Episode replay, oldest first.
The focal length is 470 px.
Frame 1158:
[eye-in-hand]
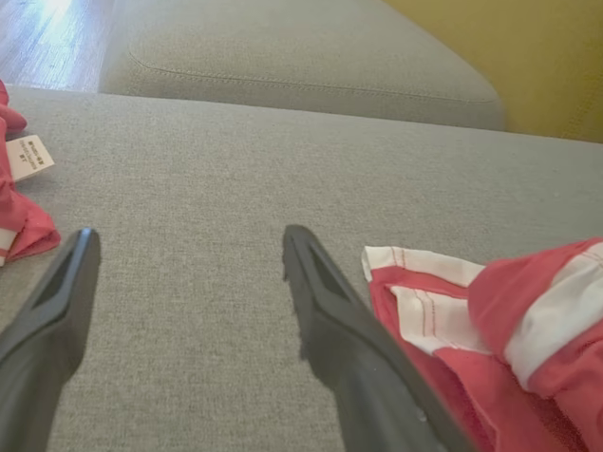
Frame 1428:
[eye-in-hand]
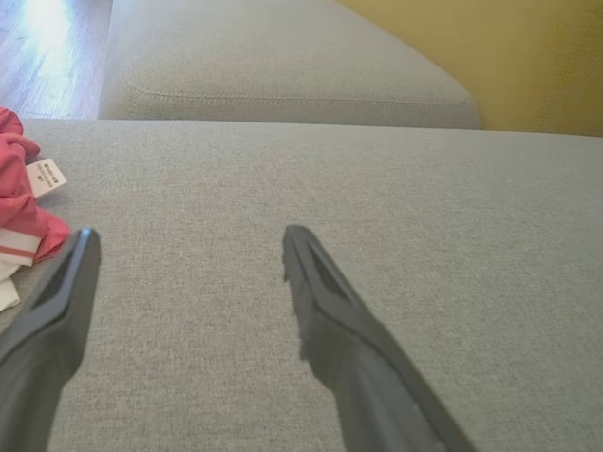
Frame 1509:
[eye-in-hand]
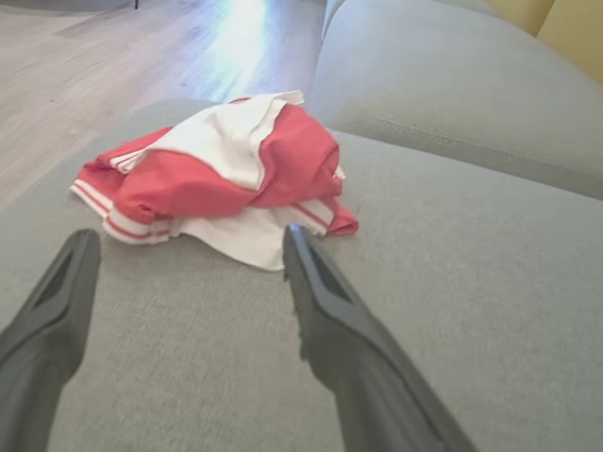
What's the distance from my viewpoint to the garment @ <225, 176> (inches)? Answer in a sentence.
From where the picture was taken, the garment @ <225, 176> is about 11.4 inches away.
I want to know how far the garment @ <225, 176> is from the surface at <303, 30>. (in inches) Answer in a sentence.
In the real scene, the garment @ <225, 176> and the surface at <303, 30> are separated by 92.7 inches, point to point.
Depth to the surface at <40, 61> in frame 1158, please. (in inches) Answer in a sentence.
The picture puts the surface at <40, 61> in frame 1158 at a depth of 47.3 inches.
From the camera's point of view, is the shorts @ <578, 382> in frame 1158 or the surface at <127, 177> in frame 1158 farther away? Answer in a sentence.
Of the surface at <127, 177> in frame 1158 and the shorts @ <578, 382> in frame 1158, the camera is farther from the surface at <127, 177> in frame 1158.
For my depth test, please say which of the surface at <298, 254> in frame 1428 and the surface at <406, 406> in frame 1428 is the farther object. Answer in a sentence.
When the surface at <298, 254> in frame 1428 and the surface at <406, 406> in frame 1428 are compared by camera distance, the farther is the surface at <298, 254> in frame 1428.
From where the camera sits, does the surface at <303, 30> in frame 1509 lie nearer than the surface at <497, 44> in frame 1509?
no
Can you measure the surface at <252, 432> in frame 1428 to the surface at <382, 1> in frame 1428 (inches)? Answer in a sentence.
The 3D distance between the surface at <252, 432> in frame 1428 and the surface at <382, 1> in frame 1428 comes to 42.4 inches.
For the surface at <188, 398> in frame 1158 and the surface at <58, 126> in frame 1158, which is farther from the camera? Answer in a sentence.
When the surface at <188, 398> in frame 1158 and the surface at <58, 126> in frame 1158 are compared by camera distance, the farther is the surface at <58, 126> in frame 1158.
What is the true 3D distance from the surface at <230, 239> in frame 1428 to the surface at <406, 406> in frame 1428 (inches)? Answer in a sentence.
As the crow flies, the surface at <230, 239> in frame 1428 to the surface at <406, 406> in frame 1428 is 9.1 inches.
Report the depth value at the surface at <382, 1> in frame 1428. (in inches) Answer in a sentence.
The surface at <382, 1> in frame 1428 lies at roughly 42.4 inches from the camera.
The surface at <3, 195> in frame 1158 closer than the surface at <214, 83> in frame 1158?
yes
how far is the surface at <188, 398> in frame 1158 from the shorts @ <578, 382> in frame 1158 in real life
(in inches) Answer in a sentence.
The 3D distance between the shorts @ <578, 382> in frame 1158 and the surface at <188, 398> in frame 1158 comes to 5.3 inches.
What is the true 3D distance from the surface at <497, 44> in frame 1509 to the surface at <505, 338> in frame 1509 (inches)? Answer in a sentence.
The direct distance between the surface at <497, 44> in frame 1509 and the surface at <505, 338> in frame 1509 works out to 40.1 inches.
